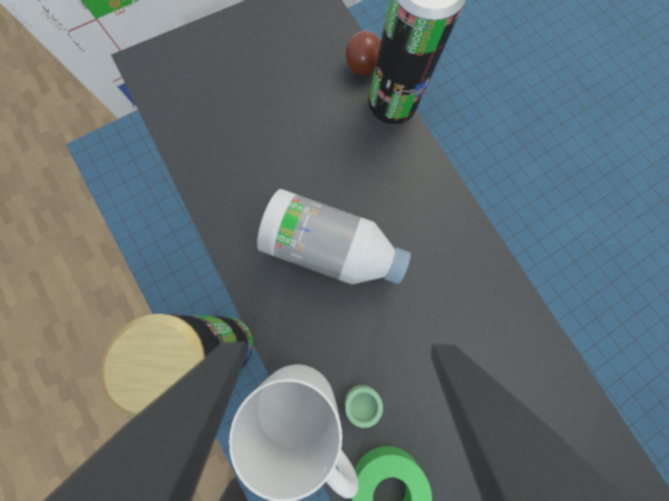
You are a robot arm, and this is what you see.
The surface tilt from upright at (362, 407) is 90 deg.
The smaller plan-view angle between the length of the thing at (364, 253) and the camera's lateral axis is 20 deg.
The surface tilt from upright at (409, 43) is 0 deg.
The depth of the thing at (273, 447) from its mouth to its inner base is 7.9 cm.
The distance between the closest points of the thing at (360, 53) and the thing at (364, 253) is 15.9 cm.
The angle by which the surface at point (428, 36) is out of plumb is 0 deg.
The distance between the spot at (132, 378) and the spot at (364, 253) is 17.2 cm.
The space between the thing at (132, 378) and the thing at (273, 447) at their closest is 2.2 cm.
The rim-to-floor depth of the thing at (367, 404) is 1.1 cm.
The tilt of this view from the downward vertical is 12 deg.
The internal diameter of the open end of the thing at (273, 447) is 6.9 cm.
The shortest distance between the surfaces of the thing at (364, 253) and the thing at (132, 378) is 6.3 cm.
